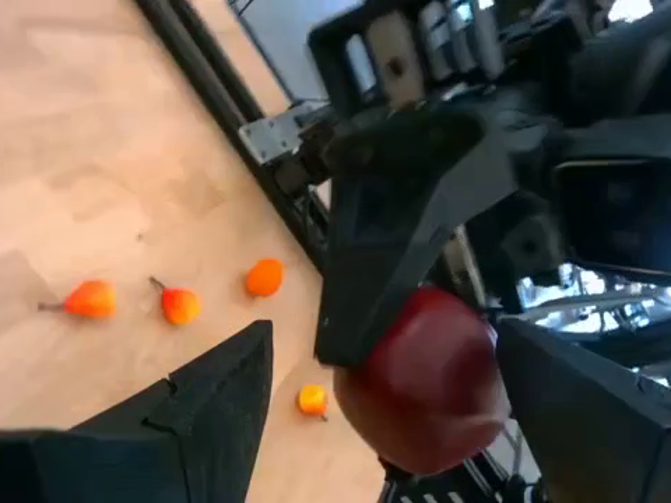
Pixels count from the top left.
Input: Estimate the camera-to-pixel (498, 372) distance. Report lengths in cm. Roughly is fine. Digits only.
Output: 12
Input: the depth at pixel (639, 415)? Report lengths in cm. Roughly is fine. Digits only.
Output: 6
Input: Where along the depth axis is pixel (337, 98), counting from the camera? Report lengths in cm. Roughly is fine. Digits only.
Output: 16
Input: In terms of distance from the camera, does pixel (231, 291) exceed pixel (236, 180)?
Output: No.
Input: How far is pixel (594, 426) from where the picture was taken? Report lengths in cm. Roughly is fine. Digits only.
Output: 7
